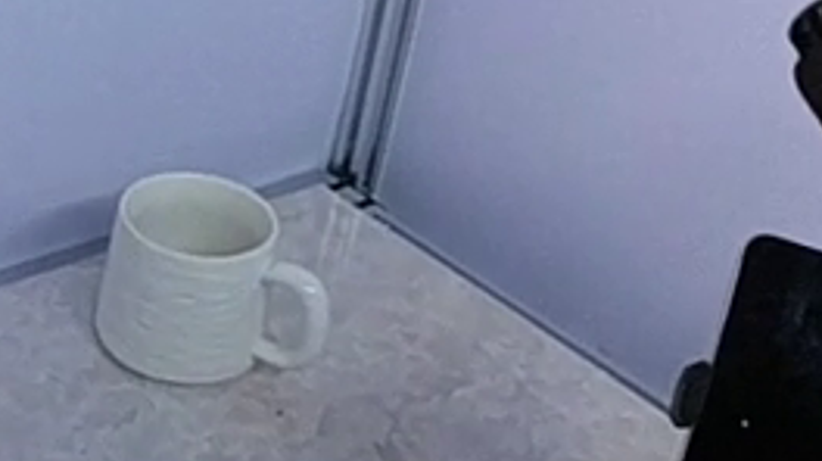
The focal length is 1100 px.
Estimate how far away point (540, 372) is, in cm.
67.7
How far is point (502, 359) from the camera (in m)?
0.683
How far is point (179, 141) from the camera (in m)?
0.769
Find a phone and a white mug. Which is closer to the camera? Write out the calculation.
Phone: at (783, 381), depth ≈ 39.7 cm
White mug: at (197, 278), depth ≈ 57.8 cm
Depths: 39.7 < 57.8
Answer: phone
